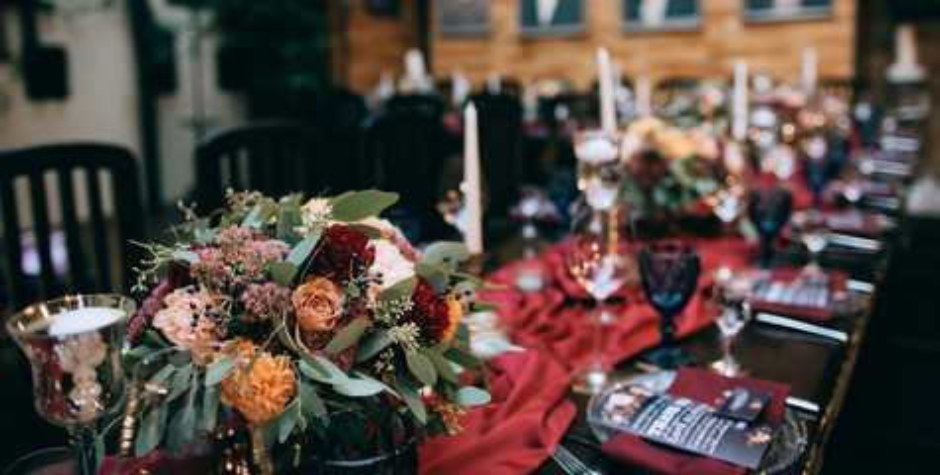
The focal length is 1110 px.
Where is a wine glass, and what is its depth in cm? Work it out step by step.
Location: (598, 270)
Edge pixels: (590, 392), (612, 200)
Size in the image = √((612 − 590)² + (392 − 200)²) = 193 px
True size ≈ 24.9 cm
Depth = focal length × true size / size in the image = 1110 × 24.9 / 193 = 143.2 cm
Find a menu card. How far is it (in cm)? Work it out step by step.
Location: (685, 424)
Edge pixels: (596, 404), (768, 444)
Size in the image = √((768 − 596)² + (444 − 404)²) = 177 px
True size ≈ 19.0 cm
Depth = focal length × true size / size in the image = 1110 × 19.0 / 177 = 119.2 cm
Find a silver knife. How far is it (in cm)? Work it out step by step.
Location: (800, 325)
Edge pixels: (754, 315), (847, 337)
Size in the image = √((847 − 754)² + (337 − 315)²) = 96 px
True size ≈ 13.2 cm
Depth = focal length × true size / size in the image = 1110 × 13.2 / 96 = 152.6 cm
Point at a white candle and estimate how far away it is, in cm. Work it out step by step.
Location: (471, 183)
Edge pixels: (470, 103), (473, 254)
Size in the image = √((473 − 470)² + (254 − 103)²) = 151 px
True size ≈ 19.6 cm
Depth = focal length × true size / size in the image = 1110 × 19.6 / 151 = 144.1 cm
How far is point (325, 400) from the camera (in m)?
1.053
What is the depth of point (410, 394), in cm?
107.1
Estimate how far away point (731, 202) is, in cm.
192.3
